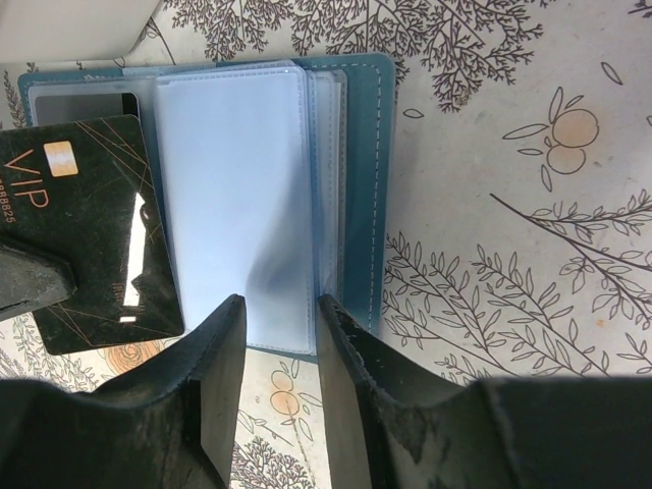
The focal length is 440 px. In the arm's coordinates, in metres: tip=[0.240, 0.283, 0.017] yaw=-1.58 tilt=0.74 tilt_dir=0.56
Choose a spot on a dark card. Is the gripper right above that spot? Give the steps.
Dark card: at (66, 177)
Going straight down, the gripper lands at: (283, 301)
Error right in the picture ≈ -0.071 m
Error up in the picture ≈ 0.041 m
Picture right, in the arm's axes = (cos(yaw), sin(yaw)) = (cos(-1.58), sin(-1.58)) = (-0.009, -1.000)
Picture up, in the arm's axes = (-sin(yaw), cos(yaw)) = (1.000, -0.009)
Move = error right · picture right + error up · picture up = -0.071 · (-0.009, -1.000) + 0.041 · (1.000, -0.009) = (0.042, 0.071) m
Goal = tip + move = (0.240, 0.283) + (0.042, 0.071) = (0.282, 0.354) m
Length of the move = √(0.042² + 0.071²) = 0.082 m
Lined up (within 0.02 m)? 0.082 ≥ 0.02, so no
